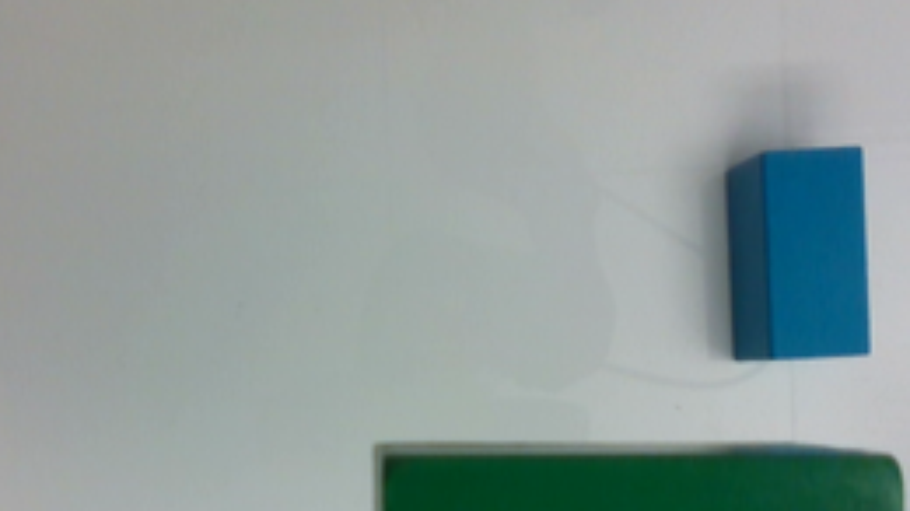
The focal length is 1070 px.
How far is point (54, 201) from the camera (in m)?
0.339
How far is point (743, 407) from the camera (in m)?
0.339
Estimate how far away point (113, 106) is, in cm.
33.8
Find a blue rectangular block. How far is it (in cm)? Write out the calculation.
Position in the image: (796, 201)
Edge pixels: (794, 153), (802, 356)
Apparent size = √((802 - 794)² + (356 - 153)²) = 203 px
Actual size ≈ 5.8 cm
Distance = focal length × actual size / apparent size = 1070 × 5.8 / 203 = 30.6 cm
